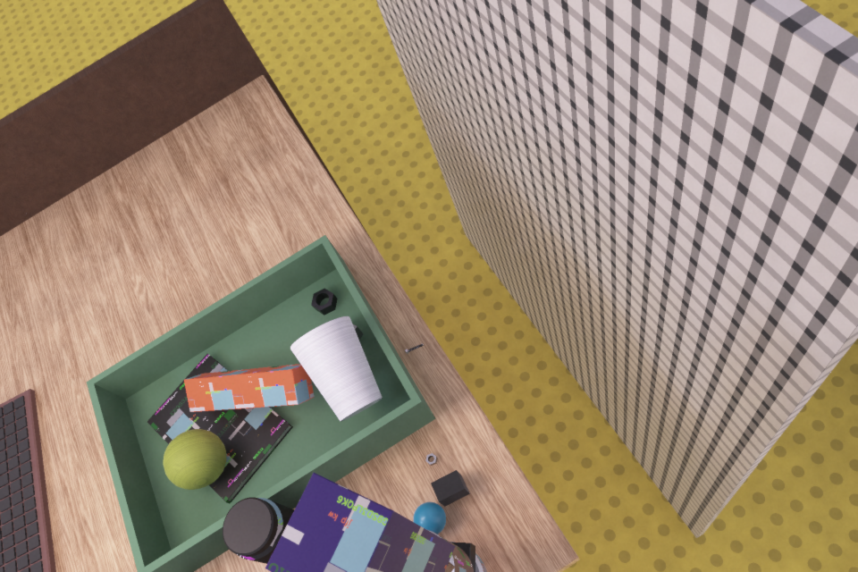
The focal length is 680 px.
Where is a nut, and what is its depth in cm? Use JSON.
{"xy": [328, 305], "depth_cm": 99.2}
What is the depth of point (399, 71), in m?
2.472
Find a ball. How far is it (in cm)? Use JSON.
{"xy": [430, 517], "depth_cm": 80.0}
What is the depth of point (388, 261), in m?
2.108
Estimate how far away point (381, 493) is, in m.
0.867
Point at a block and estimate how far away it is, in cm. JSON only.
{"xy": [450, 488], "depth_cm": 81.5}
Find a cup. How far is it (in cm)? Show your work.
Location: (338, 366)
Endpoints: (316, 327), (363, 409)
Size in pixels = √((363 - 316)² + (409 - 327)²) = 95 px
Physical size ≈ 11.6 cm
Distance = focal length × physical size / size in pixels = 680 × 11.6 / 95 = 83.0 cm
